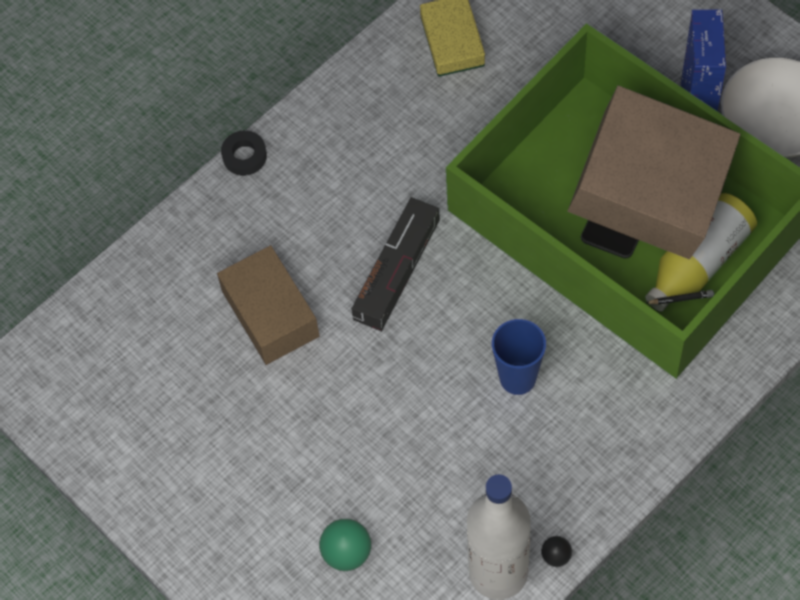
the bowl at (767, 103) camera range - 9.1 ft
sensor-to-point (771, 194) distance - 8.7 ft
point (544, 127) depth estimate - 9.1 ft
distance from camera to the bottle at (498, 541) - 7.5 ft
depth at point (540, 171) - 9.0 ft
estimated depth of the cup at (518, 354) - 8.5 ft
